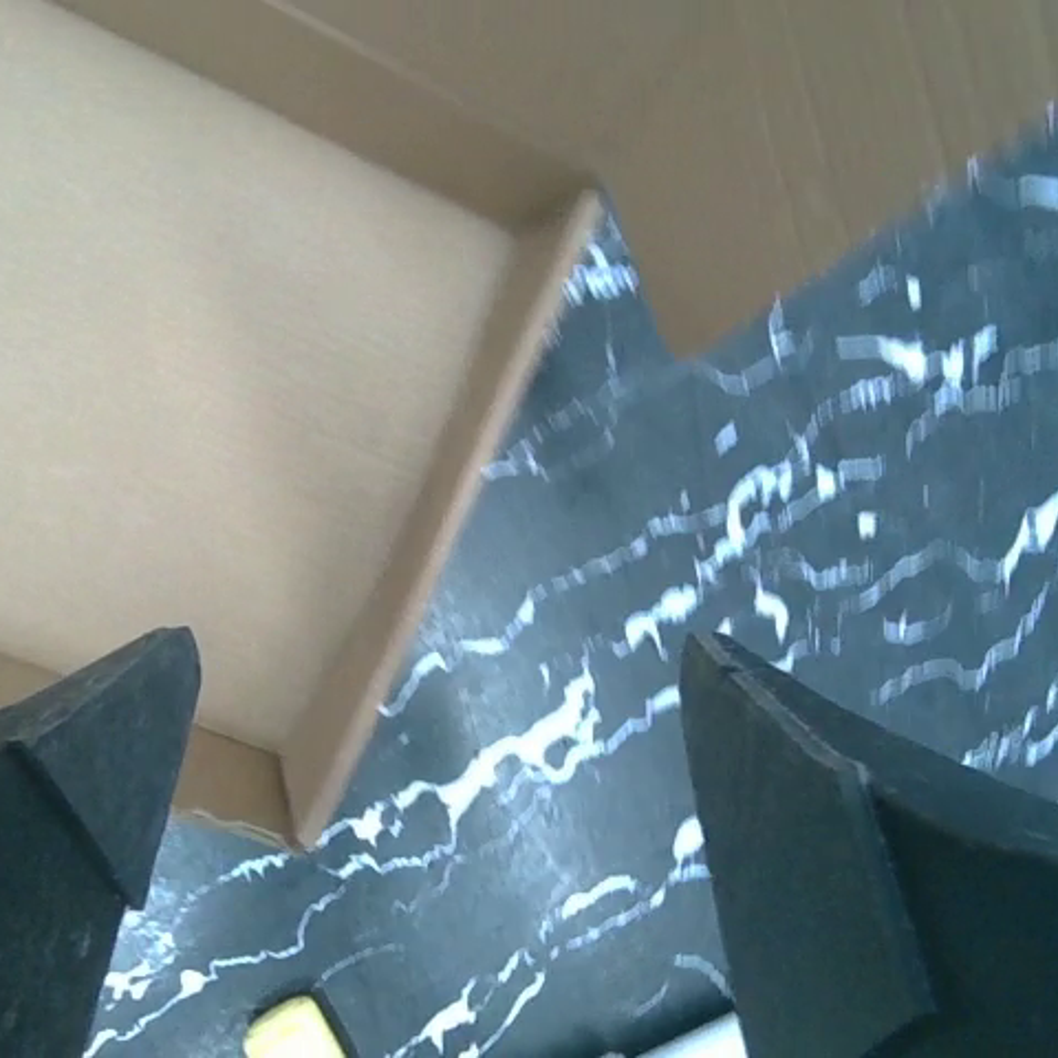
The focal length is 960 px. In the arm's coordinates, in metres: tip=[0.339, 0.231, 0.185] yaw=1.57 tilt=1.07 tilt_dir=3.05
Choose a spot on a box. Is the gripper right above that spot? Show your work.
Box: pixel (56, 298)
Where the gripper would land: (383, 682)
Gap right in the image ≈ -0.096 m
Gap up in the image ≈ 0.113 m
Image right, in the arm's axes = (cos(yaw), sin(yaw)) = (cos(1.57), sin(1.57)) = (0.001, 1.000)
Image up, in the arm's axes = (-sin(yaw), cos(yaw)) = (-1.000, 0.001)
Move = gap right * image right + gap up * image up = -0.096 * (0.001, 1.000) + 0.113 * (-1.000, 0.001) = (-0.113, -0.096) m
New position = tip + move = (0.339, 0.231) + (-0.113, -0.096) = (0.226, 0.135) m
Length of the move = sqrt((-0.113)^2 + (-0.096)^2) = 0.148 m
Lined up (within 0.02 m)? 0.148 >= 0.02, so no
